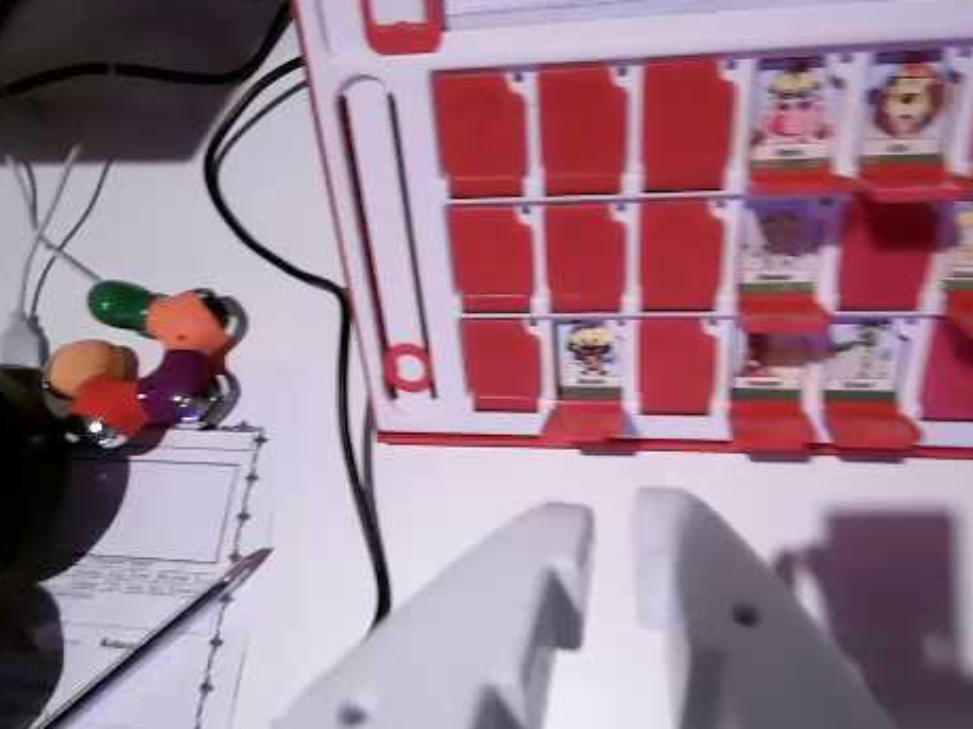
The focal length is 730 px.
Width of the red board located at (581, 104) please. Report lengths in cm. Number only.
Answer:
2.5
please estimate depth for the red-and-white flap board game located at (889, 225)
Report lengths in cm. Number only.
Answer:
22.6
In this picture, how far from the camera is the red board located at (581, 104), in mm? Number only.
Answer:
221
